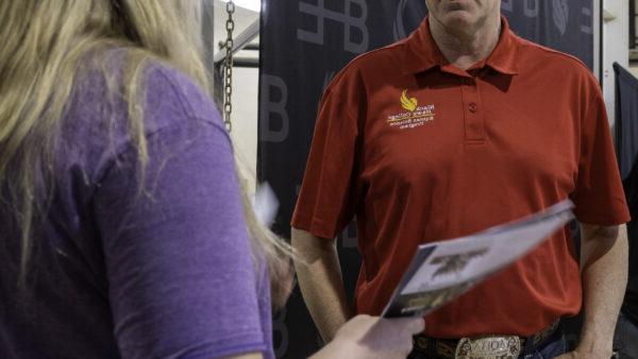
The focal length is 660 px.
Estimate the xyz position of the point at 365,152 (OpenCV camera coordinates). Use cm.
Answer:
(11, -6, 154)

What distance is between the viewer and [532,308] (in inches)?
55.4

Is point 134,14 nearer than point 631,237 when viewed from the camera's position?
Yes

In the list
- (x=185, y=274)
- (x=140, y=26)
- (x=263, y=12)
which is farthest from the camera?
(x=263, y=12)

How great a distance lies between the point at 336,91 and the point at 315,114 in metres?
0.38

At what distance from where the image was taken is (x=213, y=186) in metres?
0.50

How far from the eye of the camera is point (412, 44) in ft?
5.32

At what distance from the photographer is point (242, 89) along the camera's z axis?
177 inches

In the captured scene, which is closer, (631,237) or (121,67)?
(121,67)

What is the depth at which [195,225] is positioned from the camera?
0.49 meters

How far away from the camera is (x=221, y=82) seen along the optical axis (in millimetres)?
2844

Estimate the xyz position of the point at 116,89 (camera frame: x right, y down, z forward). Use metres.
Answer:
(-0.16, -0.07, 0.51)

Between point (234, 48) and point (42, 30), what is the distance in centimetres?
197

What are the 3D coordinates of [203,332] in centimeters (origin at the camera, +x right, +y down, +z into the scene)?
(-9, 11, 48)

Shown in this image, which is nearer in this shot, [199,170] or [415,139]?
[199,170]

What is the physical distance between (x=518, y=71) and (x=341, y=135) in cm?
44

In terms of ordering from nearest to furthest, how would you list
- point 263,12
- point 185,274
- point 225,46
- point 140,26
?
point 185,274
point 140,26
point 263,12
point 225,46

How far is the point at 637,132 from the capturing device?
10.3 feet

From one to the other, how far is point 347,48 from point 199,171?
5.35 ft

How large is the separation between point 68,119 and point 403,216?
3.31 feet

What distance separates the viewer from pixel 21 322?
54 centimetres

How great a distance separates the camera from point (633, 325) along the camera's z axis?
9.41 ft

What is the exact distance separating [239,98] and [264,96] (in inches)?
104
